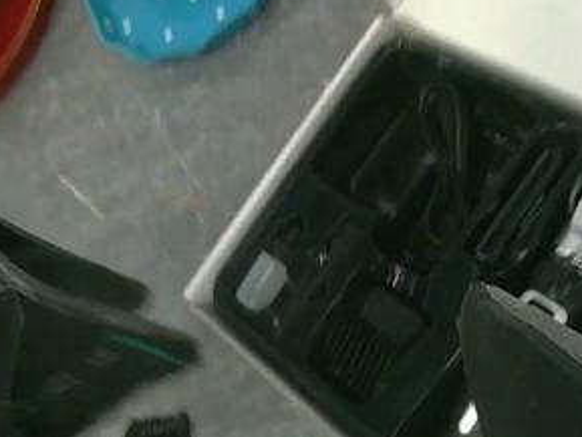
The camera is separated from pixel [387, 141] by 0.47 metres.
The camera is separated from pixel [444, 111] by 0.45 metres.
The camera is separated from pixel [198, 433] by 0.50 metres.
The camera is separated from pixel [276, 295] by 0.45 metres.
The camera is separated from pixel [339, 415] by 0.41 metres.
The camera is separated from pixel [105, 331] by 0.29 metres.
